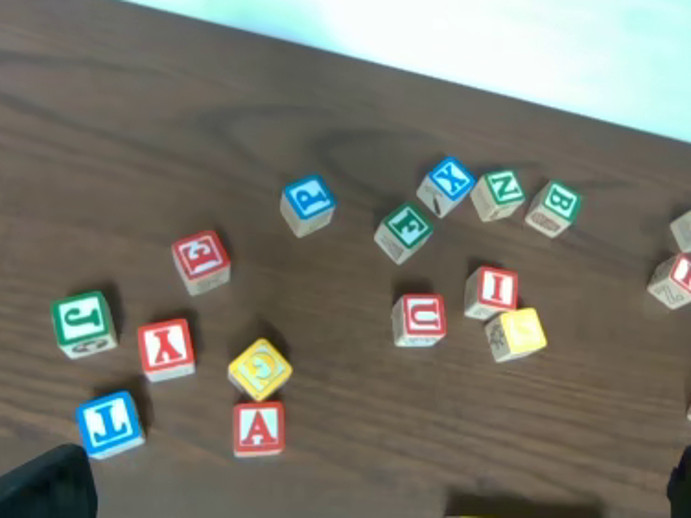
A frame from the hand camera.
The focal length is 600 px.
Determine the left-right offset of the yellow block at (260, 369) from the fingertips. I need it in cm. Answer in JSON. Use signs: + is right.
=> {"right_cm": -7.5}
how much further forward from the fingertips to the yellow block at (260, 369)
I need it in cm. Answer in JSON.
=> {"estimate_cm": 24.4}
